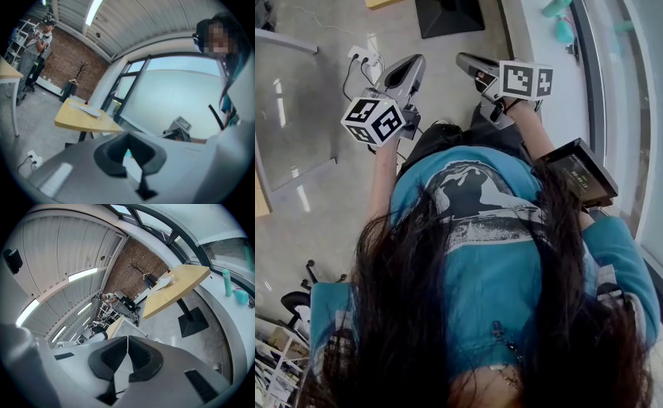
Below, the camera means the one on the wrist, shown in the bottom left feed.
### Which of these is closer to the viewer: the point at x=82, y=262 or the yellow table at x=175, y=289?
yellow table at x=175, y=289

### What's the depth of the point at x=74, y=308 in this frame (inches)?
112.5

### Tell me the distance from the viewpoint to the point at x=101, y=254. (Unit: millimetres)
2025

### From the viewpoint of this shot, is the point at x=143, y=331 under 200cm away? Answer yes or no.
Yes.

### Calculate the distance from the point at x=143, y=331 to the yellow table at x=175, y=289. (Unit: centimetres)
118.4

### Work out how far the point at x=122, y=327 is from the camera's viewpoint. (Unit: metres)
3.363

